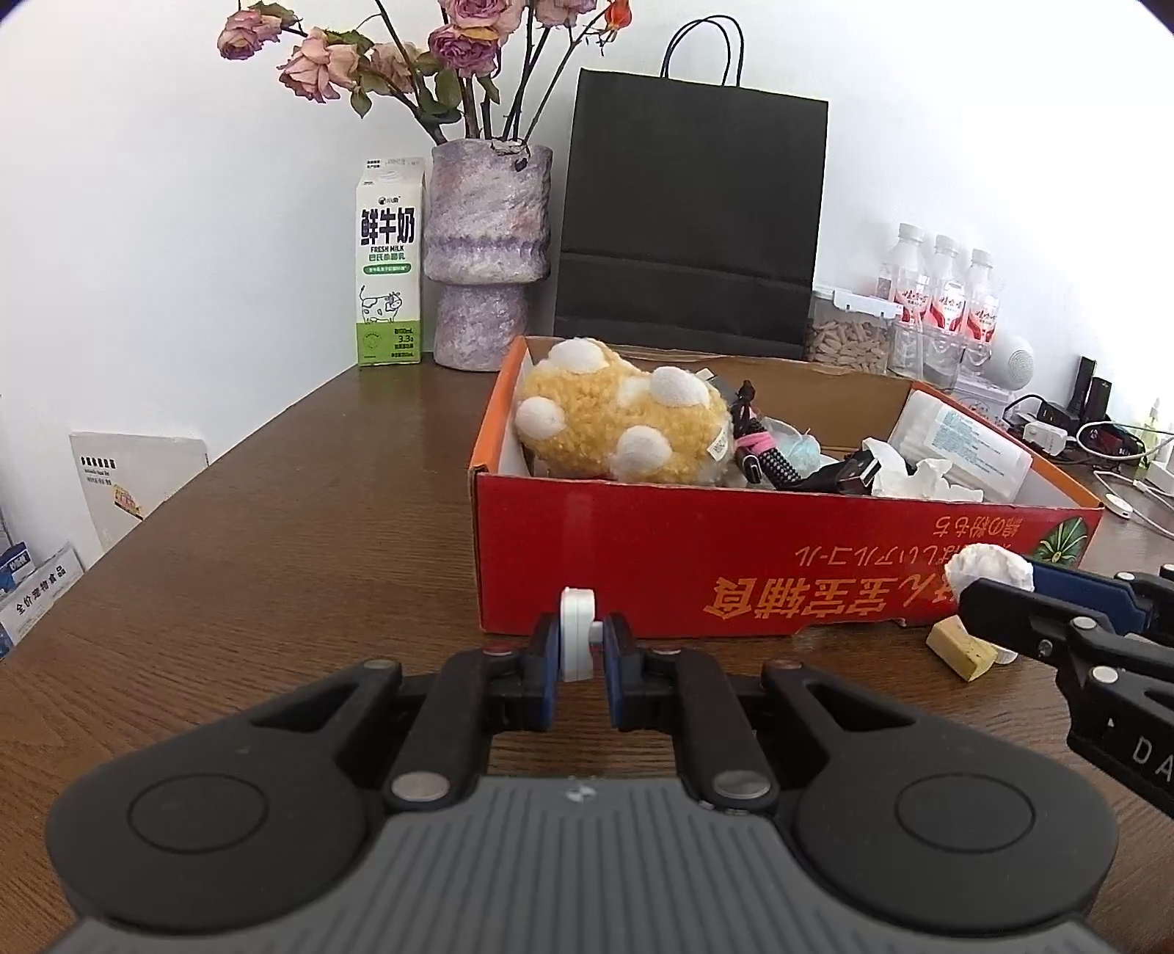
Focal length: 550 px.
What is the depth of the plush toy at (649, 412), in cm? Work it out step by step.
Physical size ≈ 9.1 cm
Endpoints: (517, 404), (730, 417)
Size in the image = sqrt((730 - 517)^2 + (417 - 404)^2) = 213 px
Depth = focal length * physical size / size in the image = 550 * 9.1 / 213 = 23.5 cm
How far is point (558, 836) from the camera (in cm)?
5.0
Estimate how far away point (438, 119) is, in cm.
42.5
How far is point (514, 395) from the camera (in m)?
0.270
